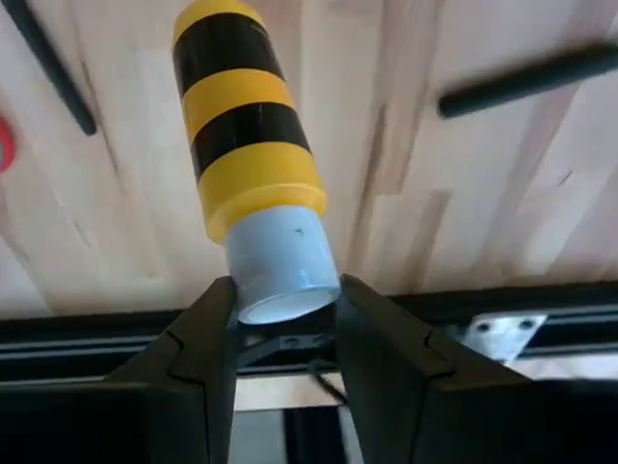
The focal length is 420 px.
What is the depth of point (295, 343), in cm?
29.5
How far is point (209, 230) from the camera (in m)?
0.106
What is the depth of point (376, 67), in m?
0.185
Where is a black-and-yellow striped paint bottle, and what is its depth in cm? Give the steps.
Position in the image: (254, 166)
Opposite edges: (194, 169), (308, 146)
Size in the image = √((308 − 194)² + (169 − 146)²) = 116 px
Physical size ≈ 3.0 cm
Depth = focal length × physical size ÷ size in the image = 420 × 3.0 ÷ 116 = 10.9 cm
